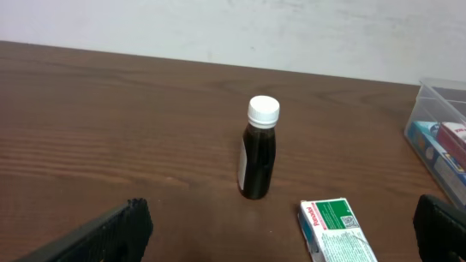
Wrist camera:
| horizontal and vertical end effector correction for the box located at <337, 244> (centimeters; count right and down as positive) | [5.5, 13.8] |
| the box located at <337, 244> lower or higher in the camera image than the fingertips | lower |
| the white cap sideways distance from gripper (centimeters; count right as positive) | -1.1 |
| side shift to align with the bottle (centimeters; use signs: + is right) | -1.7 |
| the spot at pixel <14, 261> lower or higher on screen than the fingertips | lower |
